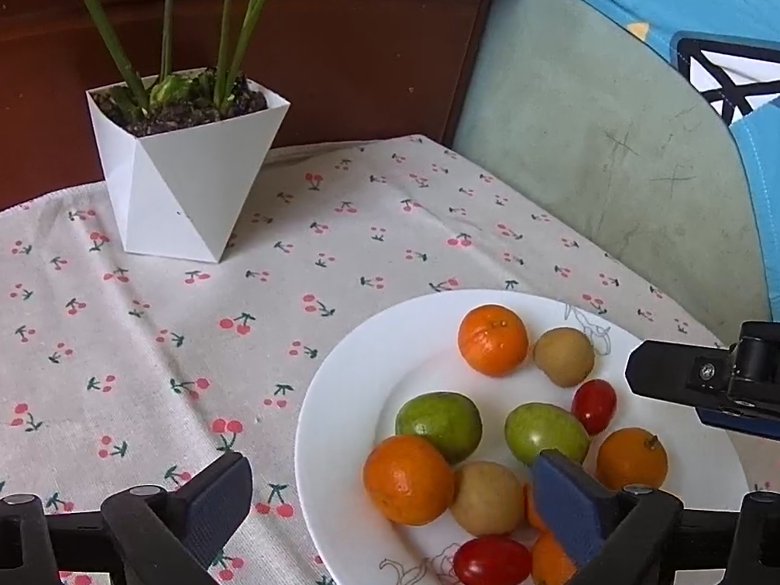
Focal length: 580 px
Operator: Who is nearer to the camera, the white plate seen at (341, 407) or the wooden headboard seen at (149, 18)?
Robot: It's the white plate.
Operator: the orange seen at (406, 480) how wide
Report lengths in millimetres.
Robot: Looks like 29 mm.
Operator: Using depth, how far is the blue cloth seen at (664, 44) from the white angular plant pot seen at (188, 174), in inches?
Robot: I'd say 12.4 in.
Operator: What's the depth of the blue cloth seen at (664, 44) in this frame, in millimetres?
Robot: Roughly 332 mm from the viewpoint.
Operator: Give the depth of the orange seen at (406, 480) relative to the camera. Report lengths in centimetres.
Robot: 18.7 cm.
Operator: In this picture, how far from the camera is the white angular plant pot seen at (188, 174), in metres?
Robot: 0.257 m or so.
